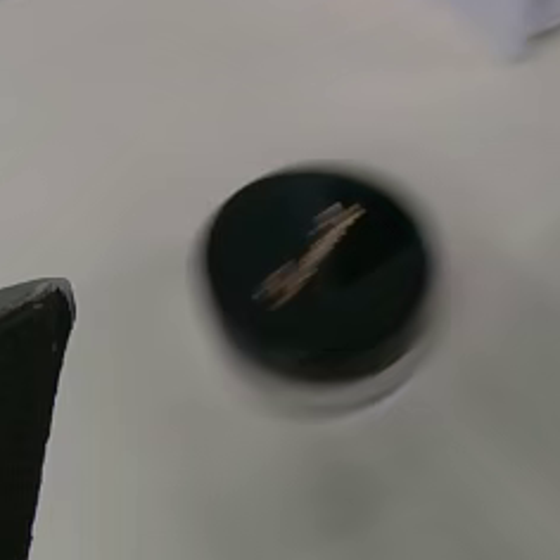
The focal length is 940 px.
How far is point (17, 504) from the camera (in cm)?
8.3
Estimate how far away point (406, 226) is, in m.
0.210
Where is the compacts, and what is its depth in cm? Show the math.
Pixel: (319, 276)
Opposite edges: (205, 277), (430, 277)
Size in pixels = 430 − 205 = 225 px
Actual size ≈ 4.9 cm
Depth = focal length × actual size / size in pixels = 940 × 4.9 / 225 = 20.5 cm
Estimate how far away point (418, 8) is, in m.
0.292
